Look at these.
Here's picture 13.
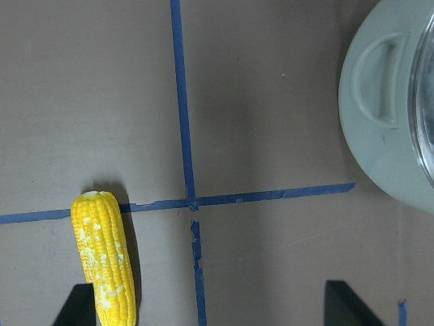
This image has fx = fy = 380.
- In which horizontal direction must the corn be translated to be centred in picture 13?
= right
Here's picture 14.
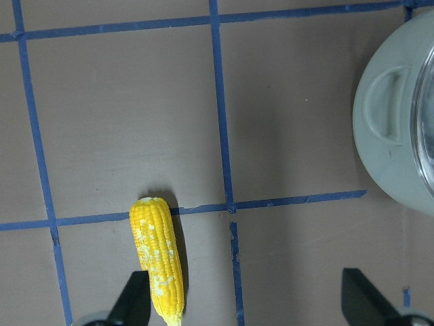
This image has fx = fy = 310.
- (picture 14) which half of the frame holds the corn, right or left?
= left
